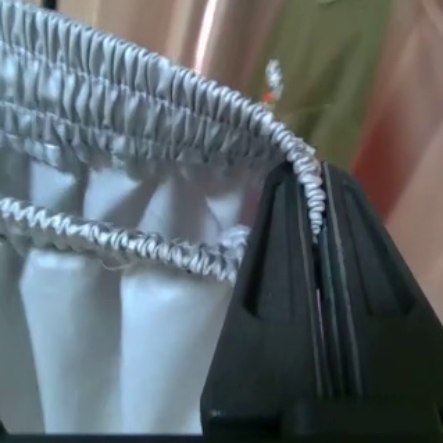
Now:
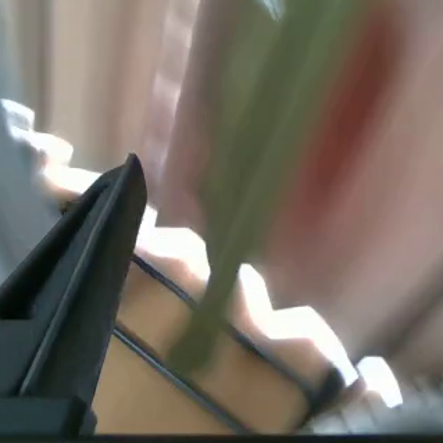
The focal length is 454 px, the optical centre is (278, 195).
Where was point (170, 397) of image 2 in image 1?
out of view
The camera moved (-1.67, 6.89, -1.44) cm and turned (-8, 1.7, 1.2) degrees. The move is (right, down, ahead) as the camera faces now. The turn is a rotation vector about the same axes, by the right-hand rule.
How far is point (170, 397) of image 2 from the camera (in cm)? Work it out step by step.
In image 1: out of view, so can't triangulate
Depth ≈ 82.0 cm
